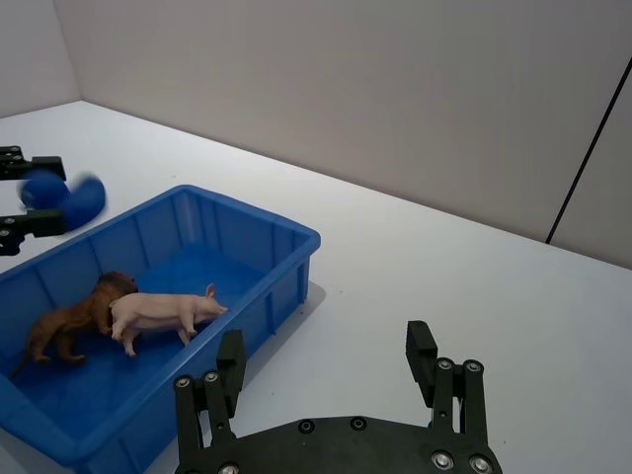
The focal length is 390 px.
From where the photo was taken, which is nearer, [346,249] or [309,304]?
[309,304]

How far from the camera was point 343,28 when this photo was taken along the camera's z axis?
1.594 ft

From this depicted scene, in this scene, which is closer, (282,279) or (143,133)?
(282,279)

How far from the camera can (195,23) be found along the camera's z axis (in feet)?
1.961

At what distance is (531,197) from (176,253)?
41.9 centimetres

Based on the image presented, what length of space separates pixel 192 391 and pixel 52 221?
182 millimetres

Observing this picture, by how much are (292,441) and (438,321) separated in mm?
287

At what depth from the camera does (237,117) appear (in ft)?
2.117

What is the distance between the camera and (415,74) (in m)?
0.468

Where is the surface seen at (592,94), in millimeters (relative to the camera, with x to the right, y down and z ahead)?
(278, -143, 385)

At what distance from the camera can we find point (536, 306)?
1.261 feet

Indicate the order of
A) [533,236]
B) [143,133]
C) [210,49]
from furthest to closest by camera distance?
[143,133]
[210,49]
[533,236]

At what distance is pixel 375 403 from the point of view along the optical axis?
0.296 metres

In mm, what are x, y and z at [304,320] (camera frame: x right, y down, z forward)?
(-9, 77, 361)

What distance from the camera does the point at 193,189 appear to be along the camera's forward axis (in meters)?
0.409

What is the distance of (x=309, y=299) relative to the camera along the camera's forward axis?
0.383m

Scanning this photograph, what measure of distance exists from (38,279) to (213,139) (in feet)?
1.460

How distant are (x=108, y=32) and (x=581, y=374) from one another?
0.870 metres

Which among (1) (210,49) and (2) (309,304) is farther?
(1) (210,49)

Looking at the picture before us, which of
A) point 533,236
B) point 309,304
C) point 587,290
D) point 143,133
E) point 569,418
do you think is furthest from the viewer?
point 143,133

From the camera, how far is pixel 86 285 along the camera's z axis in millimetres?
344

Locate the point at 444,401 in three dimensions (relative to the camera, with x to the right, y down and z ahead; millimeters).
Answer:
(45, 56, 132)

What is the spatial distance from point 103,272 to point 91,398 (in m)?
0.114
